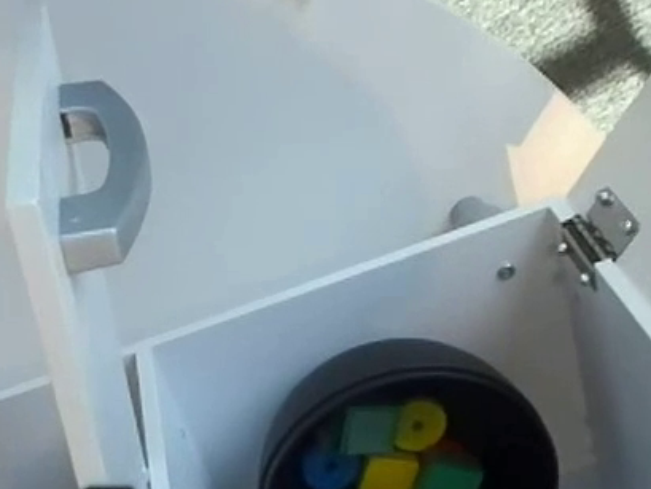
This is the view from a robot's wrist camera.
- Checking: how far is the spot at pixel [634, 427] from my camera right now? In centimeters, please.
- 63.5 centimeters
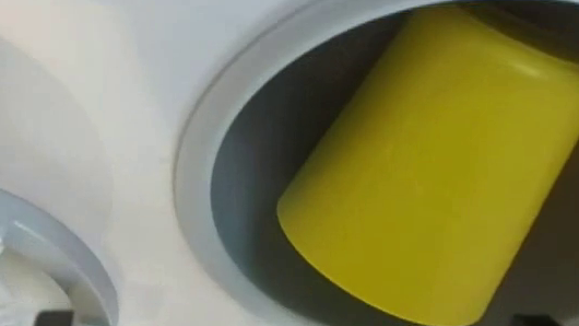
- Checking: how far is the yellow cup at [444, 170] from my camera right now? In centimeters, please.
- 24.0 centimeters
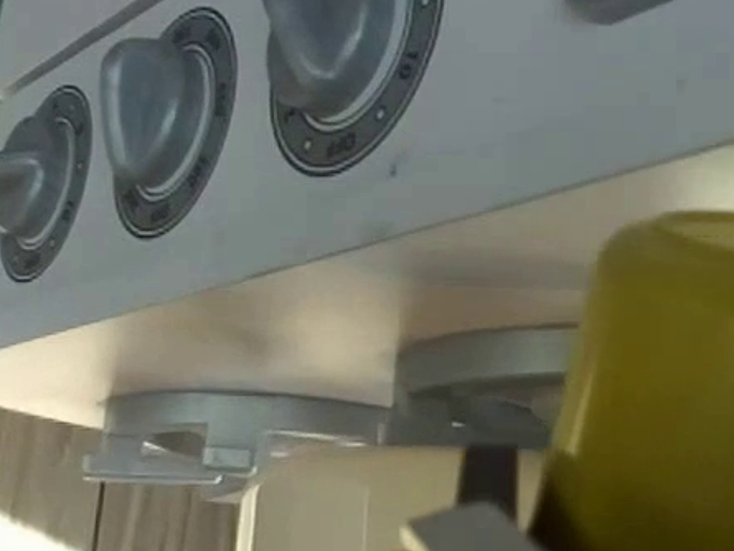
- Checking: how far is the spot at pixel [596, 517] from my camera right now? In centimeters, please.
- 12.7 centimeters
